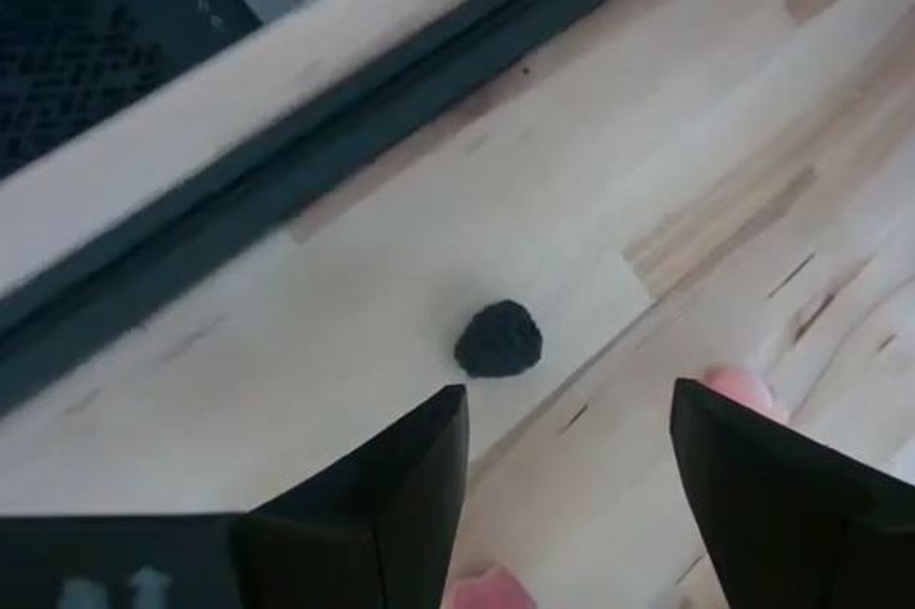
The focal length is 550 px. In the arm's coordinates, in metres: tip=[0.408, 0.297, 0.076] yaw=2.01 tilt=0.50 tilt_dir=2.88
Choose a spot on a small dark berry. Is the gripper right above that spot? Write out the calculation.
Small dark berry: at (498, 340)
Where the gripper would land: (482, 378)
Error right in the image ≈ 0.004 m
Error up in the image ≈ 0.013 m
Image right, in the arm's axes = (cos(yaw), sin(yaw)) = (cos(2.01), sin(2.01)) = (-0.425, 0.905)
Image up, in the arm's axes = (-sin(yaw), cos(yaw)) = (-0.905, -0.425)
Move = error right × image right + error up × image up = 0.004 × (-0.425, 0.905) + 0.013 × (-0.905, -0.425) = (-0.013, -0.002) m
Goal = tip + move = (0.408, 0.297) + (-0.013, -0.002) = (0.395, 0.295) m
Distance to move = √((-0.013)² + (-0.002)²) = 0.013 m
Lined up (within 0.02 m)? 0.013 < 0.02, so yes
